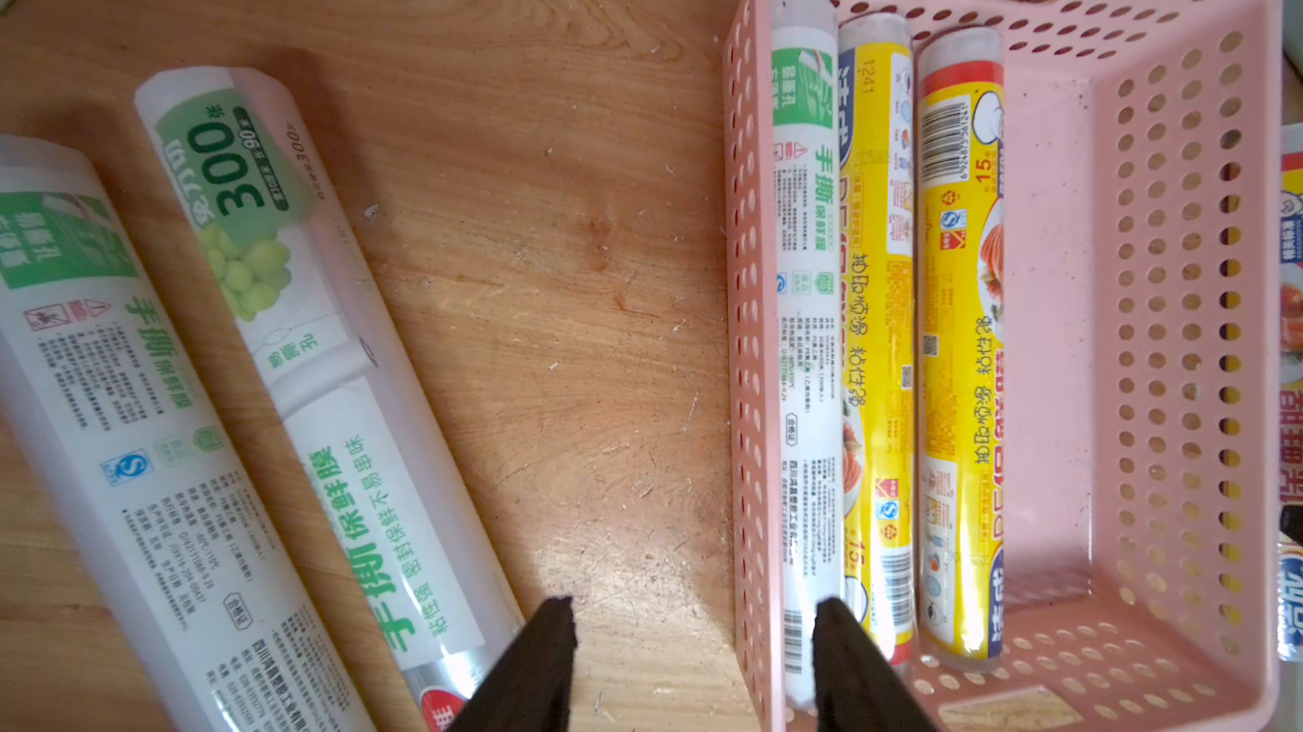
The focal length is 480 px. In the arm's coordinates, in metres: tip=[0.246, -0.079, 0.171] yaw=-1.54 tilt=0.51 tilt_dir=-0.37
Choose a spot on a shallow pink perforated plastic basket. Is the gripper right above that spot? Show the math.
Shallow pink perforated plastic basket: pixel (1144, 61)
Spot straight below the gripper: (620, 451)
Offset right in the picture ≈ 0.287 m
Offset up in the picture ≈ 0.198 m
Picture right, in the arm's axes = (cos(yaw), sin(yaw)) = (cos(-1.54), sin(-1.54)) = (0.031, -1.000)
Picture up, in the arm's axes = (-sin(yaw), cos(yaw)) = (1.000, 0.031)
Move = offset right × picture right + offset up × picture up = 0.287 × (0.031, -1.000) + 0.198 × (1.000, 0.031) = (0.207, -0.281) m
Goal = tip + move = (0.246, -0.079) + (0.207, -0.281) = (0.453, -0.360) m
Distance to move = √(0.207² + (-0.281)²) = 0.349 m
Lined up (within 0.02 m)? 0.349 ≥ 0.02, so no
